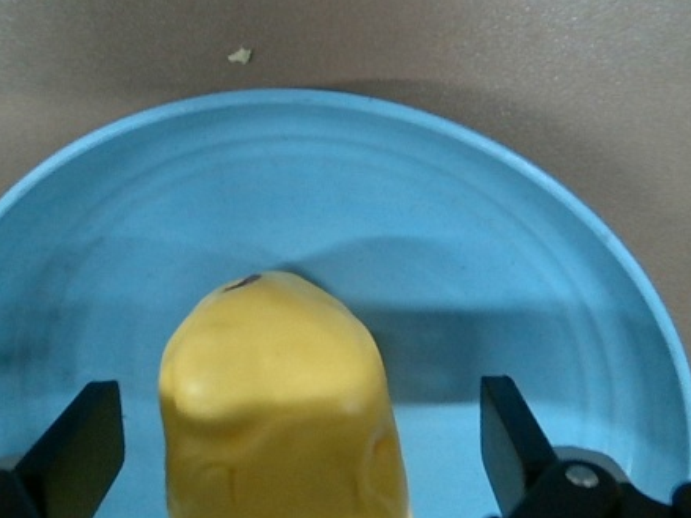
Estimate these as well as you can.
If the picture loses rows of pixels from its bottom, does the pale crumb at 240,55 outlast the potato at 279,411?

yes

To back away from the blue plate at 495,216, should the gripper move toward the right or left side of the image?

left

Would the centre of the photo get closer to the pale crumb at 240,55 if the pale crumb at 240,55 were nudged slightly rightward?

yes

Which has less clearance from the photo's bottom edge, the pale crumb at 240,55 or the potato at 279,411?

the potato

